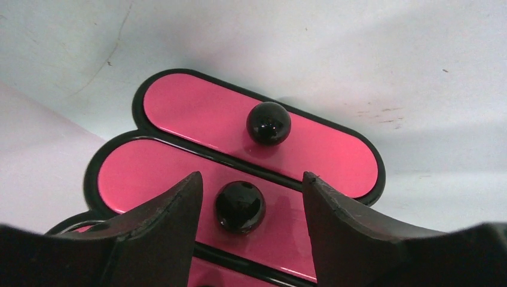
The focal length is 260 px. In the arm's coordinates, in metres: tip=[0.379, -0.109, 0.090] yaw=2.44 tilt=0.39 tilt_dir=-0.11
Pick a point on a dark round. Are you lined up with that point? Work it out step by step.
Dark round: pixel (268, 119)
Spot straight below the gripper: (269, 126)
Error right in the image ≈ -0.002 m
Error up in the image ≈ 0.002 m
Image right, in the arm's axes = (cos(yaw), sin(yaw)) = (cos(2.44), sin(2.44)) = (-0.764, 0.645)
Image up, in the arm's axes = (-sin(yaw), cos(yaw)) = (-0.645, -0.764)
Move = error right · image right + error up · image up = -0.002 · (-0.764, 0.645) + 0.002 · (-0.645, -0.764) = (0.000, -0.003) m
New position = tip + move = (0.379, -0.109) + (0.000, -0.003) = (0.379, -0.112) m
Distance to move = √(0.000² + (-0.003)²) = 0.003 m
Lined up (within 0.02 m)? 0.003 < 0.02, so yes
